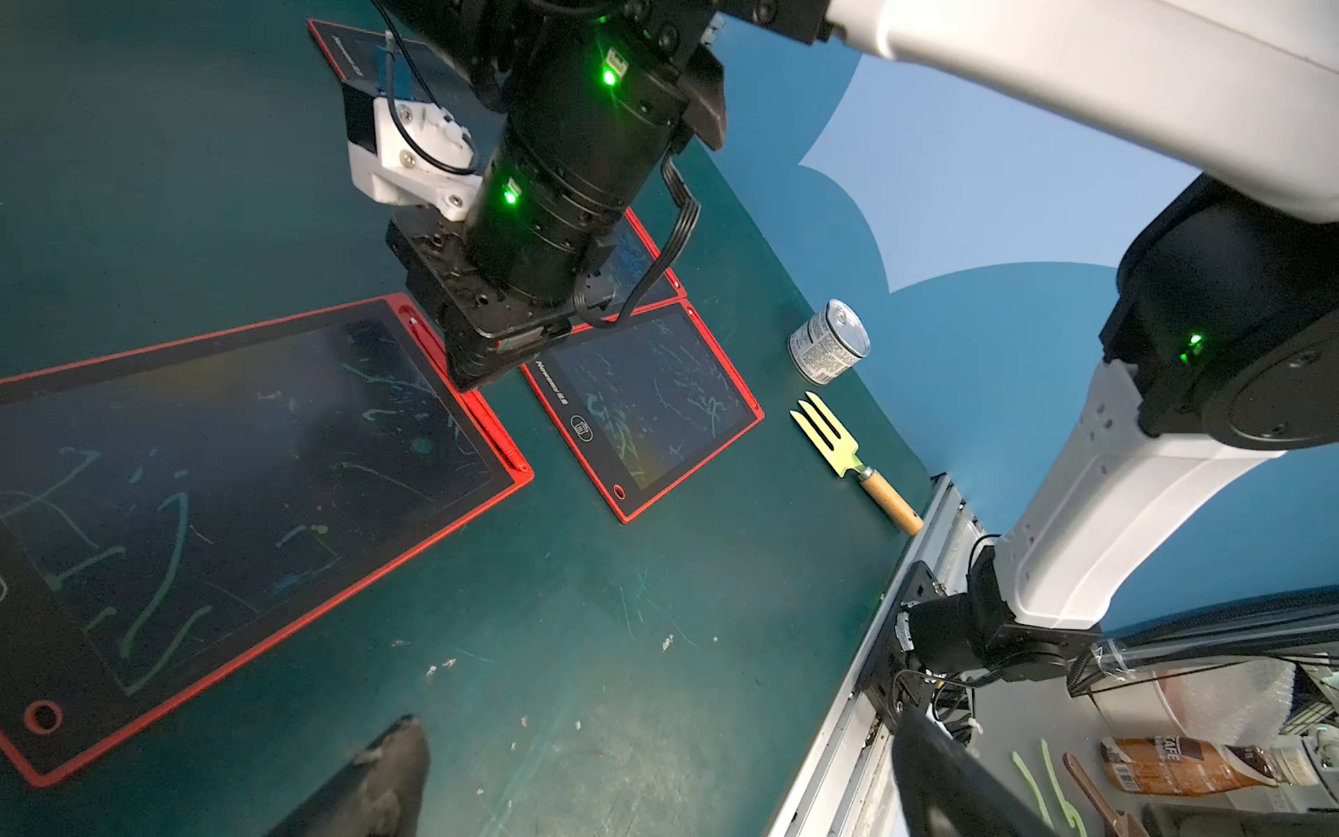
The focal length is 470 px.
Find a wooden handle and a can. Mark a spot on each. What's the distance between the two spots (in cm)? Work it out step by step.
Wooden handle: pixel (886, 495), depth ≈ 51.2 cm
Can: pixel (830, 341), depth ≈ 51.7 cm
Difference across the image ≈ 16.9 cm
Depth difference = 51.7 - 51.2 = 0.5 cm
Total distance = √(difference across the image² + depth difference²) = √(16.9² + 0.5²) = 16.9 cm
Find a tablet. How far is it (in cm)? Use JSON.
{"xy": [644, 393], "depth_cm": 38.7}
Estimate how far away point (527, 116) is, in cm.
16.9
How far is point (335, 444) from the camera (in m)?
0.24
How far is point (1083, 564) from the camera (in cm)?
29.3
